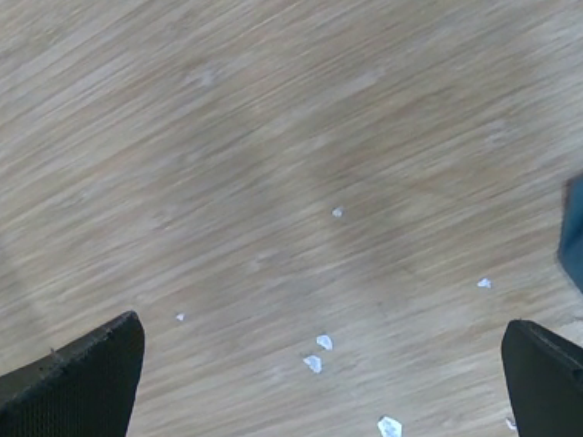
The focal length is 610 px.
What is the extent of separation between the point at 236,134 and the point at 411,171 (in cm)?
6.9

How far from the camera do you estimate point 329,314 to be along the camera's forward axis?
23.3cm

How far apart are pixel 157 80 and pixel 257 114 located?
4.3cm

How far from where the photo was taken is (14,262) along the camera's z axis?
277 millimetres

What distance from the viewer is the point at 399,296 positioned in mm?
223

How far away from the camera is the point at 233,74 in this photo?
0.765ft

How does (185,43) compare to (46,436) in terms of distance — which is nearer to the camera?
(46,436)

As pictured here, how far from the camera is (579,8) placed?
19.2 centimetres

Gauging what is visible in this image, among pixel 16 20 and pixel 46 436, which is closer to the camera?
pixel 46 436

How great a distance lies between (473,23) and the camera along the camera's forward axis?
0.668 ft

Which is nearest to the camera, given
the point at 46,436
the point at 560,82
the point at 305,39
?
the point at 46,436

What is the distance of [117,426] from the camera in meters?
0.13

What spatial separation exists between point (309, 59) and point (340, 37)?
13 mm

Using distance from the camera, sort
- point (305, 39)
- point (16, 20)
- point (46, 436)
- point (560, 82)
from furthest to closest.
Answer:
point (16, 20) > point (305, 39) > point (560, 82) > point (46, 436)

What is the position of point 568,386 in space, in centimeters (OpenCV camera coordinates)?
(5.1, 3.1, 10.6)

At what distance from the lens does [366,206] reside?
22.3 cm

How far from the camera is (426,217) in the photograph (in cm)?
21.6

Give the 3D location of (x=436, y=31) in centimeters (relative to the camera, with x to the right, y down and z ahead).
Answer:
(5.0, -6.4, 20.8)

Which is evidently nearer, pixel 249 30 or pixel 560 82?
pixel 560 82

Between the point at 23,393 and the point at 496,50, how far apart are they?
0.17 metres

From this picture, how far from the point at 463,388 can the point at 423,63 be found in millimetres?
119

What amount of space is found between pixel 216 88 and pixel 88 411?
0.15 m

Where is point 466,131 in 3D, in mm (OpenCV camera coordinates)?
(61, -30, 208)
